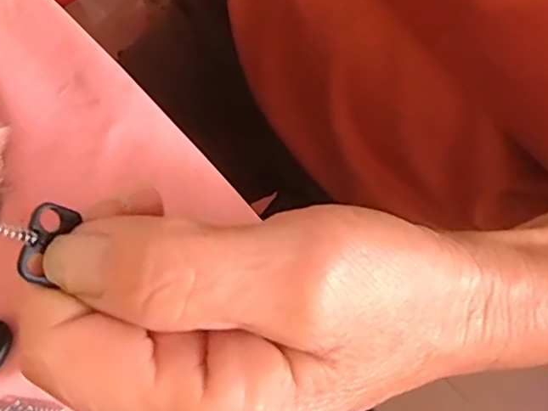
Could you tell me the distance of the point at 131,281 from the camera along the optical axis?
109mm

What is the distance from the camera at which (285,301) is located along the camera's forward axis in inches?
4.35

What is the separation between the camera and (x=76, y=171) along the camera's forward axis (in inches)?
7.66

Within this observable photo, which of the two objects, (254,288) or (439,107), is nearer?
(254,288)

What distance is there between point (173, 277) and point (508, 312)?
0.300 feet

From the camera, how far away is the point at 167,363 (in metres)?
0.114

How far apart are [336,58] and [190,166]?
0.400 ft

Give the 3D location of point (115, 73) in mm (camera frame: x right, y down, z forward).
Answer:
(-61, -50, 207)

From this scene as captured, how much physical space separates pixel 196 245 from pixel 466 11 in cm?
16.2

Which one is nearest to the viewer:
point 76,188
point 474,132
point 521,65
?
point 76,188

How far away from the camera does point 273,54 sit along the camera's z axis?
311mm

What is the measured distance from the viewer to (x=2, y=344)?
0.581 ft

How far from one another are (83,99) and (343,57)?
0.457 ft

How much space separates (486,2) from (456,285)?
119mm

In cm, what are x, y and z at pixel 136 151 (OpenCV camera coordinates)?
(-5.0, -2.0, 20.1)

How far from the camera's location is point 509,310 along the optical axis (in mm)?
153

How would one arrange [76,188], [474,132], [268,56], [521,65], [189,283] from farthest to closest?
[268,56], [474,132], [521,65], [76,188], [189,283]

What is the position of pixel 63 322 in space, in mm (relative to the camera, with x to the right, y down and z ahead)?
(-44, 24, 114)

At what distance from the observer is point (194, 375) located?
0.371 ft

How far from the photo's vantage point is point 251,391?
114 millimetres

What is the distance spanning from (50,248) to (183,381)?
40 mm

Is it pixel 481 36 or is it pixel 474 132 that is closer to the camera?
pixel 481 36
